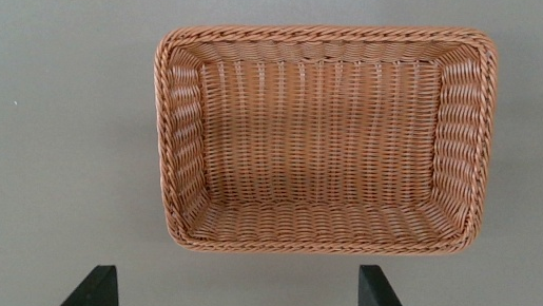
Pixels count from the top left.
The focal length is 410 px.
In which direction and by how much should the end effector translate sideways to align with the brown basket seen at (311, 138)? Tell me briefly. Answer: Roughly 2.5 inches right for the brown basket seen at (311, 138).
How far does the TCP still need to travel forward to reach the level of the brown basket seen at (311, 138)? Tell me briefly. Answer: Close to 12.5 inches.
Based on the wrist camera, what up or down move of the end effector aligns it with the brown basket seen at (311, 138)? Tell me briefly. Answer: I'd say 0.5 inches up.
